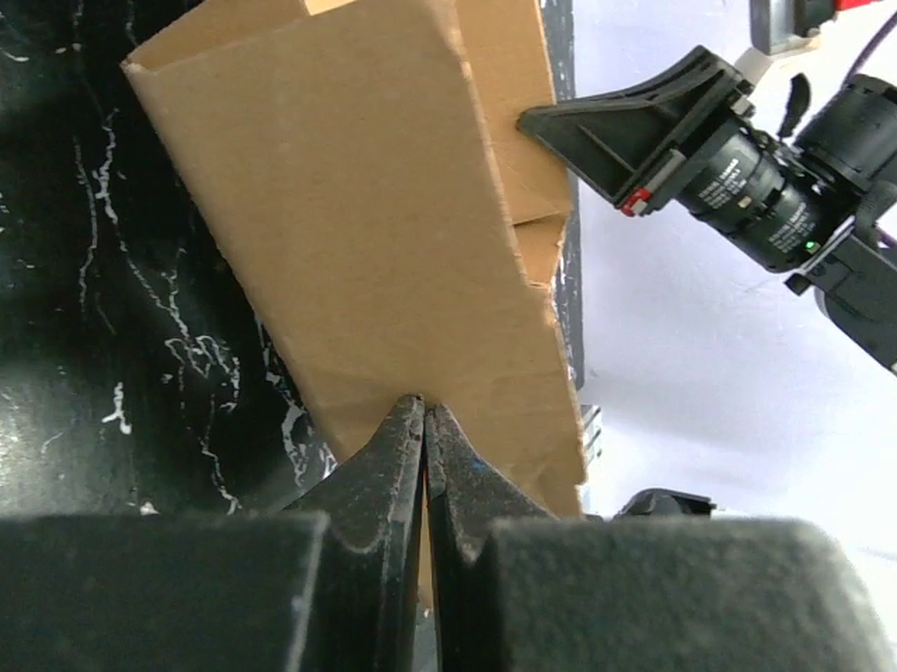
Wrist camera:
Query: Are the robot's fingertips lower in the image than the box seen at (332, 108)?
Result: yes
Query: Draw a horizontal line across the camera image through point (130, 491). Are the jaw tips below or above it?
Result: above
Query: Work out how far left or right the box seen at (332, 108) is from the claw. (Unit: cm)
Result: left: 1.7 centimeters
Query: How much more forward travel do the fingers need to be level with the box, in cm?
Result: approx. 3.0 centimeters
